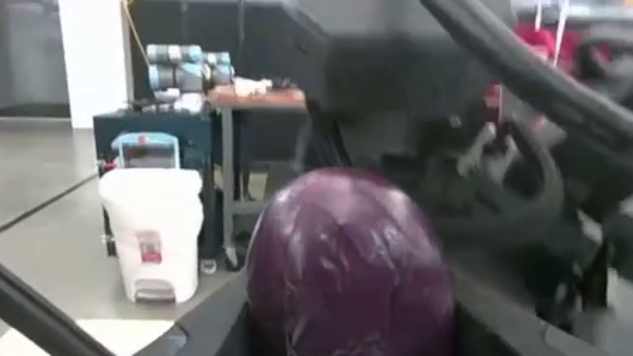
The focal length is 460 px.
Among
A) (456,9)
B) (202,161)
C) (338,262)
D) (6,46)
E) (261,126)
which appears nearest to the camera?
(338,262)

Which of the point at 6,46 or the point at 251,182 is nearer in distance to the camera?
the point at 251,182

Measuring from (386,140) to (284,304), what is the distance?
107 millimetres

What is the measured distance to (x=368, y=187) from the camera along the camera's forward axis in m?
0.08

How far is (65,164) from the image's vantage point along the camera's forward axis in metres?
3.29

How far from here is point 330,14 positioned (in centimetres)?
12.6

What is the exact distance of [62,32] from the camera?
3.94 metres

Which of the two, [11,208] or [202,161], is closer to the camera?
[202,161]

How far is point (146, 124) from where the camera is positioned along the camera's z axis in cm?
189.5

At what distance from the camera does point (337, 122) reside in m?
0.16

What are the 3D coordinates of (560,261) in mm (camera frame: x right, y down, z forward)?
(86, 30, 162)

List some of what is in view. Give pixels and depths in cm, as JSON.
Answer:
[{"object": "slim dark purple toy eggplant", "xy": [352, 310], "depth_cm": 7.5}]

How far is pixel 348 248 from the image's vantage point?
0.250ft

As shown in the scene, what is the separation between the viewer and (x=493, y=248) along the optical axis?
0.547 feet

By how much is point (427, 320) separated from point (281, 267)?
0.03 meters

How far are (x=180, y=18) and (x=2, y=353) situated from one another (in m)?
1.90

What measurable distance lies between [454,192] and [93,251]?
7.492ft

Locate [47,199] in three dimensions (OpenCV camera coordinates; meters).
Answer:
(-1.650, 0.133, 2.703)
